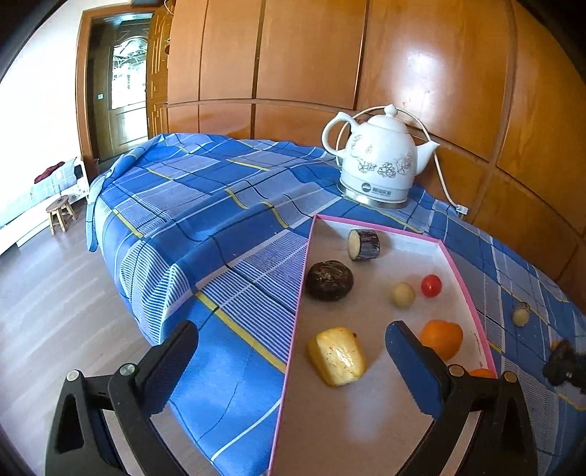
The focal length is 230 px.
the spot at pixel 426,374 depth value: 64 millimeters.
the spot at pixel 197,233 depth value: 278 millimeters.
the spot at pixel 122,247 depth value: 257 millimeters.
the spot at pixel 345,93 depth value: 481 millimeters.
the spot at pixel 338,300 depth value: 211 millimeters.
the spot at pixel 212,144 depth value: 639 millimeters.
